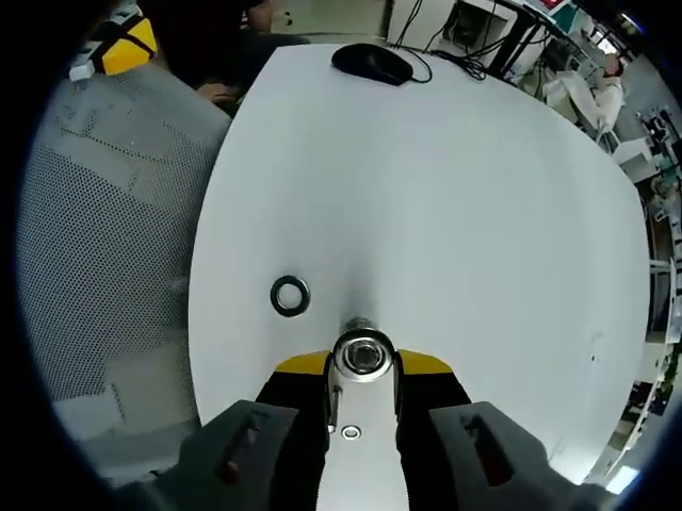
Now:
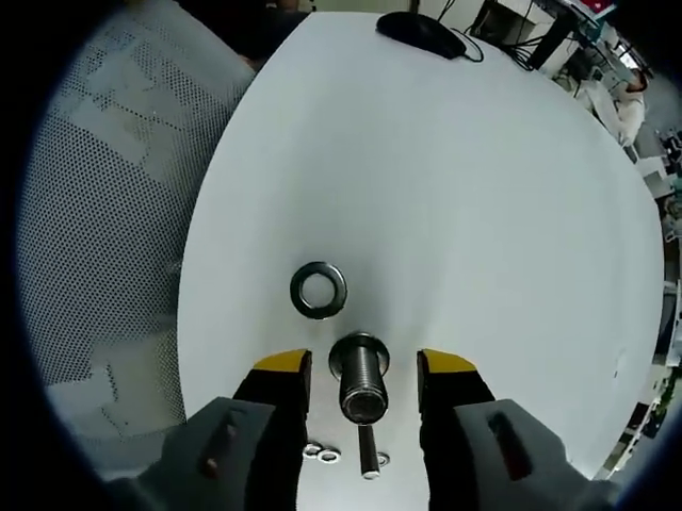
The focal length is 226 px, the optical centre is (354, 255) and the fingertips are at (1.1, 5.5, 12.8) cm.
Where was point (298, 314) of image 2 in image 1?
[278, 314]
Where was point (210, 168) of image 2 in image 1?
[206, 200]
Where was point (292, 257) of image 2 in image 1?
[277, 270]
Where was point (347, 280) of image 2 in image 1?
[311, 288]
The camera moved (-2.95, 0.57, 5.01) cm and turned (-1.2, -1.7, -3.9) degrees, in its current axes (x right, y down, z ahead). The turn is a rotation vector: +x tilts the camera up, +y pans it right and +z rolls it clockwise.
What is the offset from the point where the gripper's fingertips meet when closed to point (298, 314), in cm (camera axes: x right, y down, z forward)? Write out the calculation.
In image 1: (278, 314)
Lens distortion: too large to triangulate
Estimated depth: about 14.1 cm
Right of the camera: about -3.6 cm
Down from the camera: about 3.9 cm
Offset = (right, down, depth) - fingertips = (-3.6, 3.9, 14.1) - (1.1, 5.5, 12.8) = (-4.7, -1.6, 1.3) cm
Is that point where the fingertips would close? maybe
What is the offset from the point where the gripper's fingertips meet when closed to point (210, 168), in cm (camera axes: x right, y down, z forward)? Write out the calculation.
In image 1: (206, 200)
Lens distortion: too large to triangulate
Estimated depth: about 15.2 cm
Right of the camera: about -12.2 cm
Down from the camera: about -7.3 cm
Offset = (right, down, depth) - fingertips = (-12.2, -7.3, 15.2) - (1.1, 5.5, 12.8) = (-13.3, -12.8, 2.4) cm
Is that point where the fingertips would close? no
